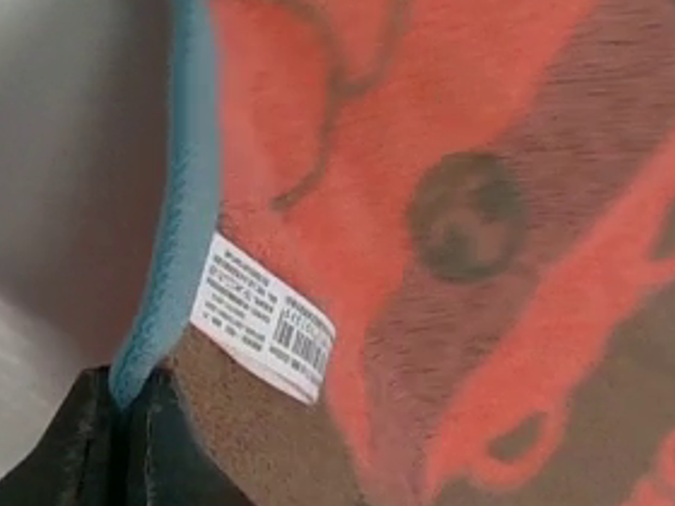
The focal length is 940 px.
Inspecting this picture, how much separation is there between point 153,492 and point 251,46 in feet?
0.40

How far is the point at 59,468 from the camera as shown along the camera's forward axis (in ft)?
0.32

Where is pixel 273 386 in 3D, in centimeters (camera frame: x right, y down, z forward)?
(-1.6, 3.2, 22.9)

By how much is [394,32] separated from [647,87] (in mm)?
91

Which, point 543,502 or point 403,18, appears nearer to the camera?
point 403,18

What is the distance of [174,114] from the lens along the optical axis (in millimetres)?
185

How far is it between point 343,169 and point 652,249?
0.12m

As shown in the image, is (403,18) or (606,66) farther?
(606,66)

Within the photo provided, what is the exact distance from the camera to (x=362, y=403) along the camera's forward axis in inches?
10.02

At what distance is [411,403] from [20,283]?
0.12m

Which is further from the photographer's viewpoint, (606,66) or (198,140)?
(606,66)

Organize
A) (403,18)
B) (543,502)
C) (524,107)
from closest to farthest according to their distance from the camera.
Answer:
(403,18) < (524,107) < (543,502)

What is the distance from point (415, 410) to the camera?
26.7 centimetres

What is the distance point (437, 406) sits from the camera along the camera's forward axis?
272 millimetres

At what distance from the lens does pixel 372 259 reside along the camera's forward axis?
0.779 feet

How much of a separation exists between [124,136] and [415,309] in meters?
0.10

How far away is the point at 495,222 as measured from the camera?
258 millimetres

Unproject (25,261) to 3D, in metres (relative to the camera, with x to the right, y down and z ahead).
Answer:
(-0.063, 0.002, 0.184)

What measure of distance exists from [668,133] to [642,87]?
0.069ft

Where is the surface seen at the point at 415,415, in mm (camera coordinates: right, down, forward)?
(21, 45, 268)

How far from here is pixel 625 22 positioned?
0.26m

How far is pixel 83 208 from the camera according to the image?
18.7 centimetres

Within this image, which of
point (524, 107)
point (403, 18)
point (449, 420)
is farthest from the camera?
point (449, 420)
